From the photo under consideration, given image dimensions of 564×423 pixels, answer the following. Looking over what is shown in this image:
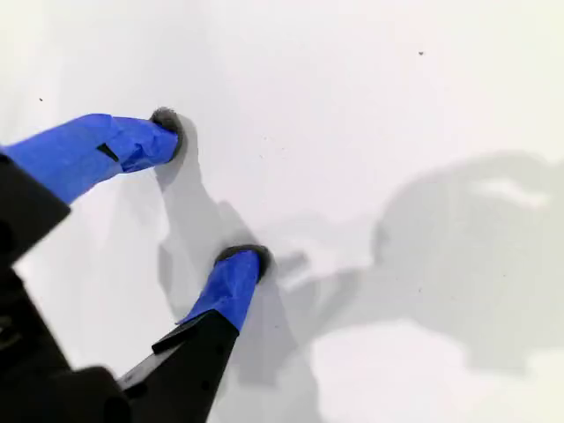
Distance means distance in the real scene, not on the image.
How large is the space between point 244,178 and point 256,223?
0.052 feet

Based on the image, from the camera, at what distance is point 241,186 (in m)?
0.14

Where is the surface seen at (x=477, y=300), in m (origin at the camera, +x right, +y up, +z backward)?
(0.054, -0.026, -0.113)

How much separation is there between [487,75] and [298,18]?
5.3 centimetres

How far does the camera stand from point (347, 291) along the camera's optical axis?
0.13 metres

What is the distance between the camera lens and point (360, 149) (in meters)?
0.12

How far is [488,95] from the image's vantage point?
0.10m

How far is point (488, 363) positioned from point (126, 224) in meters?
0.14

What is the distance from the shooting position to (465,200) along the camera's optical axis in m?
0.11

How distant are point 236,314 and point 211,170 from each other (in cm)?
5.4

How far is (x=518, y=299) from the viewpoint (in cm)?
10.9

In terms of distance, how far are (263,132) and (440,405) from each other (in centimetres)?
10.3

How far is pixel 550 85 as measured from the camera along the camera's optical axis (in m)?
0.09

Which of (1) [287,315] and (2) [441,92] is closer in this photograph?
(2) [441,92]

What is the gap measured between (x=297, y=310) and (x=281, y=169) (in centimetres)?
5.0

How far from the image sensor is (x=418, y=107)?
10.6 centimetres

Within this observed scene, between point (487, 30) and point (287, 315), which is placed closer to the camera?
point (487, 30)

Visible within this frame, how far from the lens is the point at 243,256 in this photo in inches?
5.24

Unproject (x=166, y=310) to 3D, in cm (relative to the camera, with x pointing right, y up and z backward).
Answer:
(-4.9, -4.1, -16.3)

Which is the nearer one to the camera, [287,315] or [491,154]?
[491,154]

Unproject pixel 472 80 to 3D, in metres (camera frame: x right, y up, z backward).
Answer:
(0.047, 0.032, -0.099)
